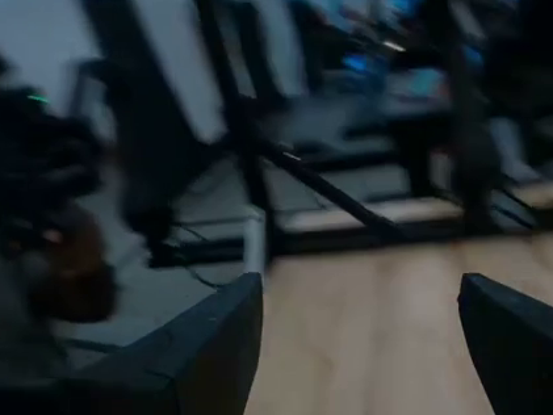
Could you work out the distance between the surface at column 436, row 246 and the surface at column 452, row 74? Give it in centimeters. roughly 27.2 centimetres
Roughly how much farther back than the surface at column 549, row 128 is the surface at column 231, row 51? Give it in centimeters. roughly 36.1 centimetres
Of the surface at column 452, row 74 and the surface at column 484, row 42, which sits deeper in the scene? the surface at column 452, row 74
Which is further into the scene, the surface at column 510, row 363 or the surface at column 436, row 246? the surface at column 436, row 246
depth of the surface at column 526, row 185
Give it in centimeters. roughly 75.6 centimetres
